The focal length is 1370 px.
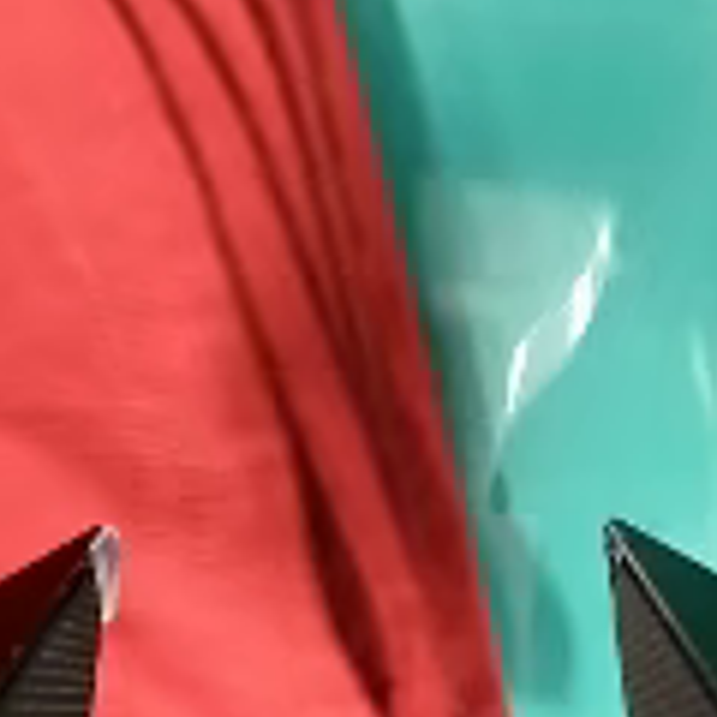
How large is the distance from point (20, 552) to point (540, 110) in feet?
0.367

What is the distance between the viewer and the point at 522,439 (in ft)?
0.660

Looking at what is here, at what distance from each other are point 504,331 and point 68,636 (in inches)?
3.04

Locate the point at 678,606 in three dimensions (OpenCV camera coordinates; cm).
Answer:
(3.2, 2.5, 14.1)

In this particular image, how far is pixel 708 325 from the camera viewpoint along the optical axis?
18.9cm

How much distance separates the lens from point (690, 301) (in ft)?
0.615

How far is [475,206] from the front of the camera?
0.184 m

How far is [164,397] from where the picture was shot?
0.205m

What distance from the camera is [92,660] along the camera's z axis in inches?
6.19

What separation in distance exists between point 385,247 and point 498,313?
0.018 metres

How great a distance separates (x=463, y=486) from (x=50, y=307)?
6.7 cm

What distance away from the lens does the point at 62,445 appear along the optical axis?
21.1cm

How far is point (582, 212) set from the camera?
183 millimetres

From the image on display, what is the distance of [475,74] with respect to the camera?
175 mm

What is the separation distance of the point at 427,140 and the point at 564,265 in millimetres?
26

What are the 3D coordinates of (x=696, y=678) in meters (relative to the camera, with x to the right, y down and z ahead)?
(0.032, 0.031, 0.134)

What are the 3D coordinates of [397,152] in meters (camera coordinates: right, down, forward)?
(0.005, -0.027, 0.181)
